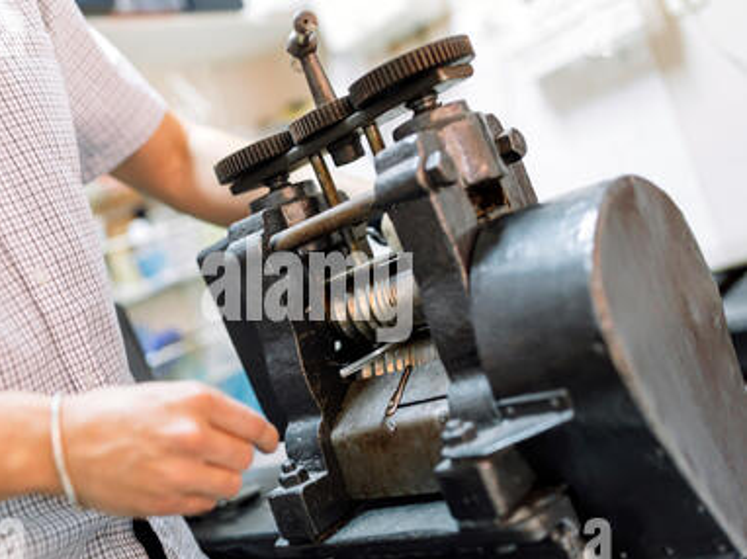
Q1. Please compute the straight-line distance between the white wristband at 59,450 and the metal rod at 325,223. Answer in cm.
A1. approx. 22.3cm

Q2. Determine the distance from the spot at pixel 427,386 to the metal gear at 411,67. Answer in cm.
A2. approx. 20.7cm

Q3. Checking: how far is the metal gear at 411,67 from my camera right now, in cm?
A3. approx. 68.9cm

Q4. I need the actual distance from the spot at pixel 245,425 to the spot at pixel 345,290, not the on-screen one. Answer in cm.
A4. approx. 14.8cm

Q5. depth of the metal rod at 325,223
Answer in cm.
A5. approx. 74.0cm

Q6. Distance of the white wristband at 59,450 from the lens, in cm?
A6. approx. 69.0cm

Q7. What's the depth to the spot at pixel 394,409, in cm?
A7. approx. 74.6cm

